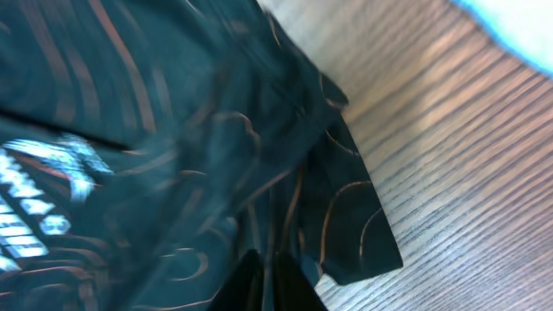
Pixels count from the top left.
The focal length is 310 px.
Let me know the depth of the spot at 379,305. In m, please.
Answer: 0.184m
The spot at 183,280 — depth, in m?
Answer: 0.190m
I want to know how far the spot at 76,1 is from the camera. In m, please.
Answer: 0.154m
the depth at the spot at 488,180, in m?
Answer: 0.161m
how far away is the spot at 96,232 from the camera in this shot
In m, please.
Answer: 0.187m
How distant is the spot at 183,280 from the spot at 379,305, in m?
Answer: 0.119m
How far does the camera sit from the spot at 475,277, in m?
Answer: 0.175m
Check: the spot at 190,166 nearer than 0.1m to camera?
Answer: no
